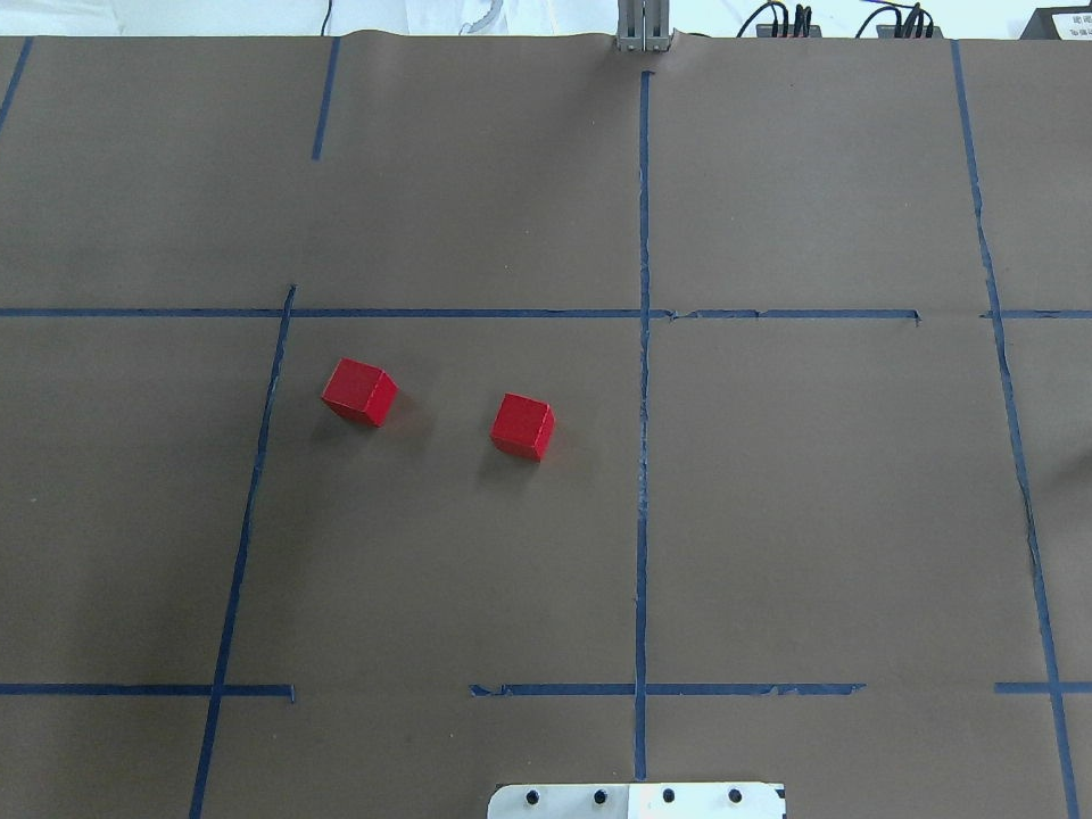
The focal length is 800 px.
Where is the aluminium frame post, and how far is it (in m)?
(643, 25), 0.992 m
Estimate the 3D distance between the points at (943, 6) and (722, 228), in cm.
59.2
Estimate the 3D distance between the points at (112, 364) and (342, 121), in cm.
38.7
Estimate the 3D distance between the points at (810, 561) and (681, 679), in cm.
17.2
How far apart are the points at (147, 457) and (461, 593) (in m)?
0.36
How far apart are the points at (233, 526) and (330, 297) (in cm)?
26.8
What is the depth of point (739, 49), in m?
1.03
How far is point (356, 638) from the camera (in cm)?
77.2
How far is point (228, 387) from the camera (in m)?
0.86
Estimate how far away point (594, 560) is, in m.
0.80
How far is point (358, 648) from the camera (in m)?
0.77
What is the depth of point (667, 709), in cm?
75.3
